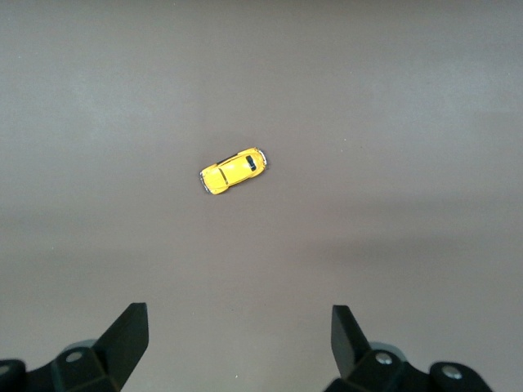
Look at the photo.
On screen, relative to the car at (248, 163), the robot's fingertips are lower.
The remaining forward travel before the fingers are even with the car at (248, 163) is 0.359 m.
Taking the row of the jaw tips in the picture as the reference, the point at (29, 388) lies below it.
